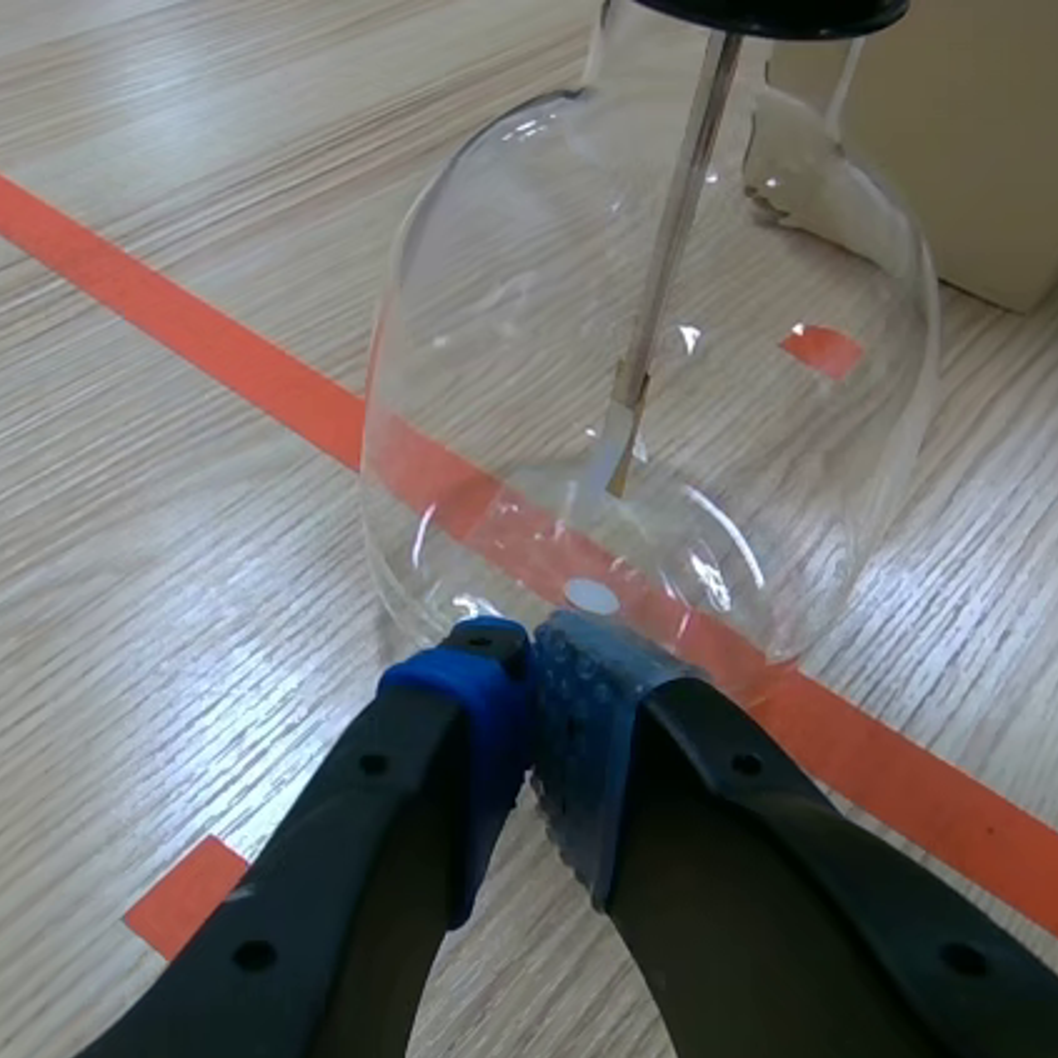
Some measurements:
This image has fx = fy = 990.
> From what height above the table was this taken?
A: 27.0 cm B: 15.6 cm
B
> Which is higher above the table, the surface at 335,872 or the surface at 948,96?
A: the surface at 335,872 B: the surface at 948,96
A
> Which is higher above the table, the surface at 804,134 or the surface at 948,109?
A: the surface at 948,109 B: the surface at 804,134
B
